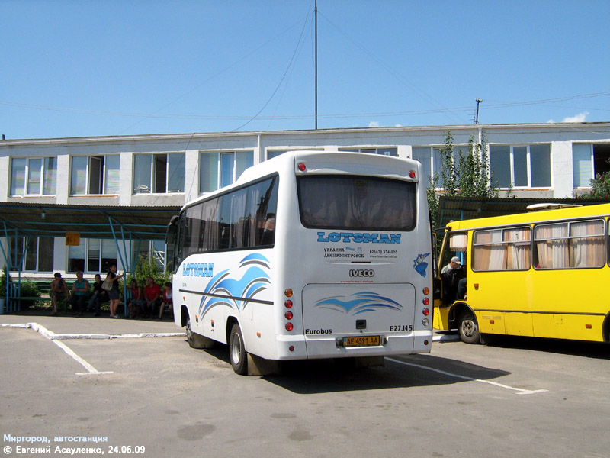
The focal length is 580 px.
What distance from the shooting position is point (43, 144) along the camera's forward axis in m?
29.1

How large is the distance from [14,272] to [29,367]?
65.9 feet

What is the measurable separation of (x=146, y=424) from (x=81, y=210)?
14.7 metres

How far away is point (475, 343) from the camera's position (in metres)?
13.9

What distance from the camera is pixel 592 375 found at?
9727mm

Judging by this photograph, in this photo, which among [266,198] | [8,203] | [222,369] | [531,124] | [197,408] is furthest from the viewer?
[531,124]

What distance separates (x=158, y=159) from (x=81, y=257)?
20.9 ft

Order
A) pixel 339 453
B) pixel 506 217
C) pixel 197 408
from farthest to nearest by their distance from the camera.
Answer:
pixel 506 217
pixel 197 408
pixel 339 453

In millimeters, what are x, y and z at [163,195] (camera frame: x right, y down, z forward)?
(-6722, -1576, 27578)

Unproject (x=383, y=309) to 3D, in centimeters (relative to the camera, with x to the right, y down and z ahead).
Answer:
(117, 121, 870)

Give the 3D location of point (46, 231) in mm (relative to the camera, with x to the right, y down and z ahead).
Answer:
(-10210, 106, 22953)

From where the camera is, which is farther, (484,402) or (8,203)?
(8,203)

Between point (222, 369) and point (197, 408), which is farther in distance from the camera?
point (222, 369)

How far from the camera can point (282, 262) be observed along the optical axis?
26.8ft

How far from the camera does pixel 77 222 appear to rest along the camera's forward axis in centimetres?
2167

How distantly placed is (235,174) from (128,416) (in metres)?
20.9

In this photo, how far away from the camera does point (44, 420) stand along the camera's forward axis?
6.63 meters

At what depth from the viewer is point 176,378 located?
9.52 m

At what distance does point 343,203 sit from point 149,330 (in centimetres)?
1013

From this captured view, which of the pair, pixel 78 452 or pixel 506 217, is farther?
pixel 506 217

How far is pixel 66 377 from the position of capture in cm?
945

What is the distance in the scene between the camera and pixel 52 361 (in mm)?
11086

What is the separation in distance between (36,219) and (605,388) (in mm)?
19541
